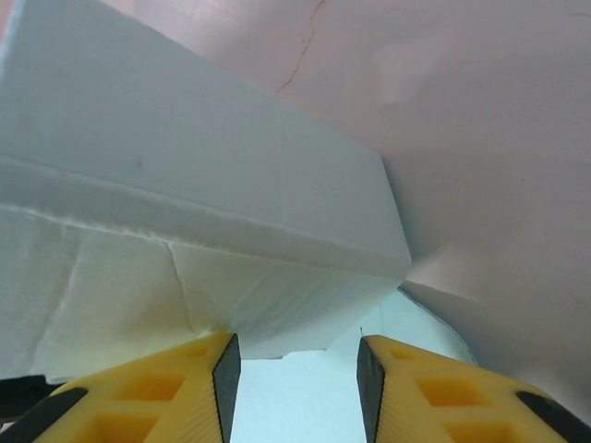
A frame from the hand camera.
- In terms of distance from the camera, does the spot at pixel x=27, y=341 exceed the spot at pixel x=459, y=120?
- nope
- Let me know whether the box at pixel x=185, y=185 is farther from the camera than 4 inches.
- nope
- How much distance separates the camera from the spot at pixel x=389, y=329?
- Depth: 4.7 inches.
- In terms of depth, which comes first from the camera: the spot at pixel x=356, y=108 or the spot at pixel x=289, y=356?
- The spot at pixel x=356, y=108 sits closer.
